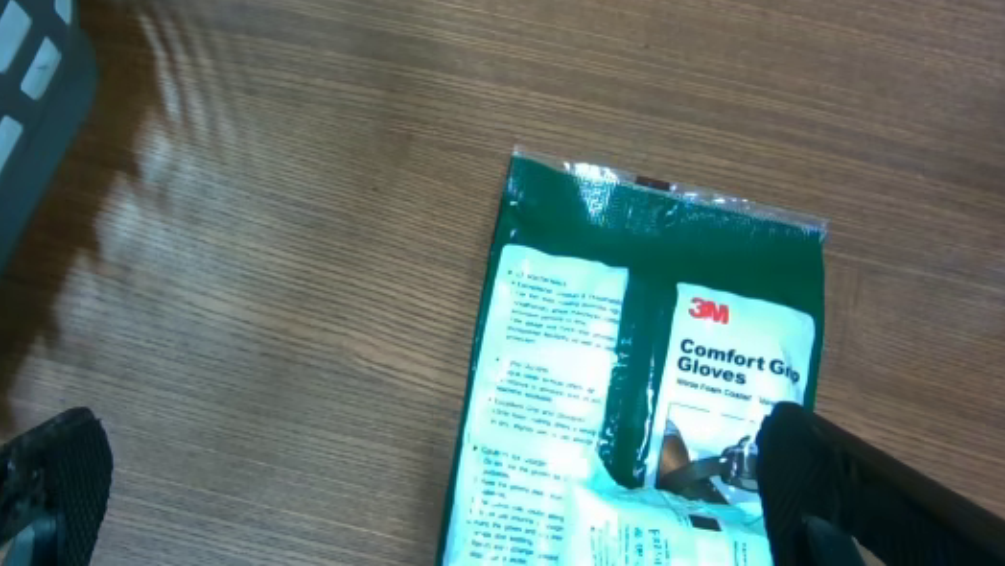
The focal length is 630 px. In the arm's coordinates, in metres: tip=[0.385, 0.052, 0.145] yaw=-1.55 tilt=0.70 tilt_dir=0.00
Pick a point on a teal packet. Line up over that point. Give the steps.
Teal packet: pixel (649, 342)
Going straight down, the gripper lands at: (424, 403)
Offset right in the picture ≈ 0.088 m
Offset up in the picture ≈ 0.024 m
Picture right, in the arm's axes = (cos(yaw), sin(yaw)) = (cos(-1.55), sin(-1.55)) = (0.021, -1.000)
Picture up, in the arm's axes = (-sin(yaw), cos(yaw)) = (1.000, 0.021)
Move = offset right · picture right + offset up · picture up = 0.088 · (0.021, -1.000) + 0.024 · (1.000, 0.021) = (0.026, -0.087) m
Goal = tip + move = (0.385, 0.052) + (0.026, -0.087) = (0.411, -0.035) m
Length of the move = √(0.026² + (-0.087)²) = 0.091 m
Lined up before moving (within 0.02 m)? 0.091 ≥ 0.02, so no
